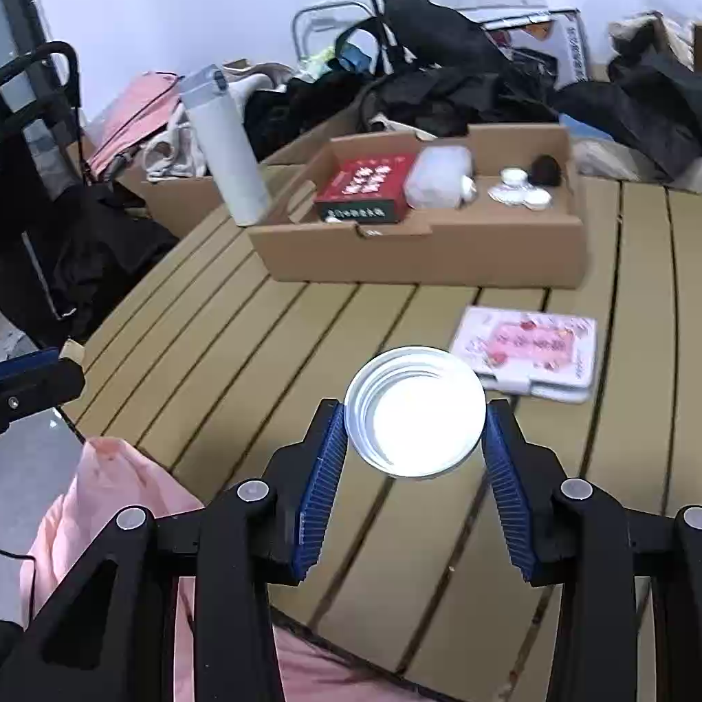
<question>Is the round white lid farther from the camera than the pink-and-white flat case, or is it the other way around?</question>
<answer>pink-and-white flat case</answer>
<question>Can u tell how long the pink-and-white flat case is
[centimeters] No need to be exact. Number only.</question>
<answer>10</answer>
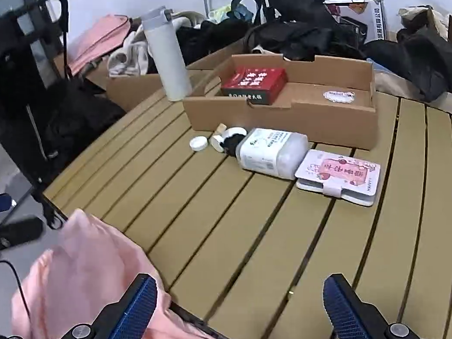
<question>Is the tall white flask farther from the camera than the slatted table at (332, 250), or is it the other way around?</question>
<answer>tall white flask</answer>
